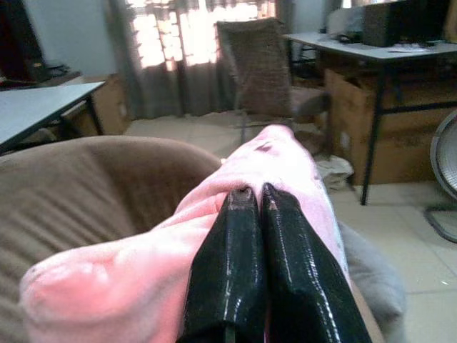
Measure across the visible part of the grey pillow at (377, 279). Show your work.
Physical span ≈ 9.3 cm
Edge pixels: (359, 289), (395, 270)
Span in the image = √((395 − 359)² + (289 − 270)²) = 41 px
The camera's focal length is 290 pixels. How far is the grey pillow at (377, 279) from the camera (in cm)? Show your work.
Depth = focal length × physical span / span in the image = 290 × 9.3 / 41 = 65.8 cm
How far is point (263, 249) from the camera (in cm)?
7.0
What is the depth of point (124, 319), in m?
0.088
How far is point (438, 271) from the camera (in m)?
1.032
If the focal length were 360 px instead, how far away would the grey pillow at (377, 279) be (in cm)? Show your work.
Depth = focal length × physical span / span in the image = 360 × 9.3 / 41 = 81.7 cm
